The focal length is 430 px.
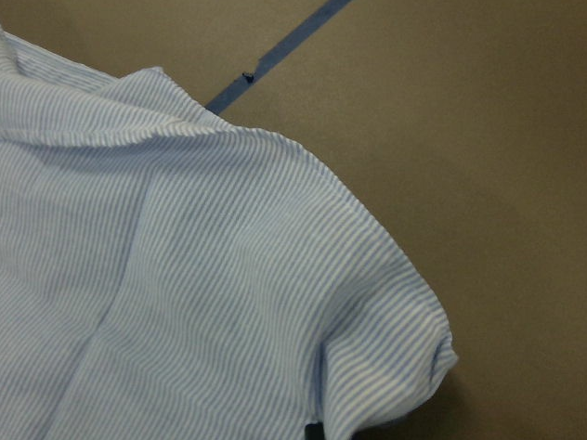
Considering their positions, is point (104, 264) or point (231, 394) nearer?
point (231, 394)

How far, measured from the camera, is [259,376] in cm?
17.1

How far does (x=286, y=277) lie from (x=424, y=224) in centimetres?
7.2

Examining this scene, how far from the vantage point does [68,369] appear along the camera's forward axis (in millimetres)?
198

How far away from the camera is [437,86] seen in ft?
0.693

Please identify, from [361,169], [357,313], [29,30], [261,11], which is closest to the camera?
[357,313]

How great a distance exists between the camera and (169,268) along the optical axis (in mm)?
188

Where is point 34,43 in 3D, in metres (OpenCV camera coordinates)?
(-0.170, -0.117, 0.282)

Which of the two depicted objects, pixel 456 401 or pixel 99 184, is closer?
pixel 456 401

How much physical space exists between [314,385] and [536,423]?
8.7 cm

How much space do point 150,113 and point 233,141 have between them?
4.7 cm

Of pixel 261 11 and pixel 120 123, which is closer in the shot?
pixel 120 123

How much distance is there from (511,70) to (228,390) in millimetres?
195

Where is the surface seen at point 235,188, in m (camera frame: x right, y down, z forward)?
(-0.025, -0.014, 0.187)

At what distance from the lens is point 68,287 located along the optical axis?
0.207m

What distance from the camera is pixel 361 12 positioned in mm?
233

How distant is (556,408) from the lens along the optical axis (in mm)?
163

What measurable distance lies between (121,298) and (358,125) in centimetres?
14.1

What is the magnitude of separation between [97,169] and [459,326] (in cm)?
17.7

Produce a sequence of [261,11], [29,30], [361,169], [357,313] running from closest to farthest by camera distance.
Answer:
1. [357,313]
2. [361,169]
3. [261,11]
4. [29,30]

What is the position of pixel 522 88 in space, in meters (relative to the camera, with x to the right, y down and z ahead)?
(0.108, -0.062, 0.202)

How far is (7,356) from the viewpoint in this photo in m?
0.205

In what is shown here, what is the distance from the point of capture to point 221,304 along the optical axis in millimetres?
182
